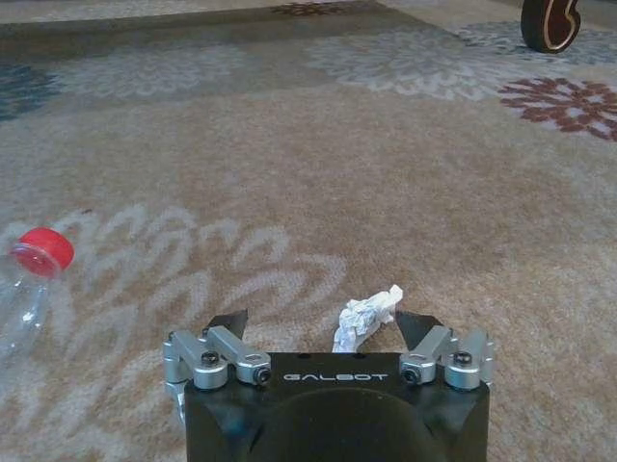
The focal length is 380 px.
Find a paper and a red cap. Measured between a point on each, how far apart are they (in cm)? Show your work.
Paper: at (362, 317), depth ≈ 22.8 cm
Red cap: at (45, 240), depth ≈ 24.1 cm
Difference across the image ≈ 20.7 cm
Depth difference = 24.1 - 22.8 = 1.3 cm
Total distance = √(difference across the image² + depth difference²) = √(20.7² + 1.3²) = 20.7 cm
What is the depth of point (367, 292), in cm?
26.1
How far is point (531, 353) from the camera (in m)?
0.222
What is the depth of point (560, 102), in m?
0.512
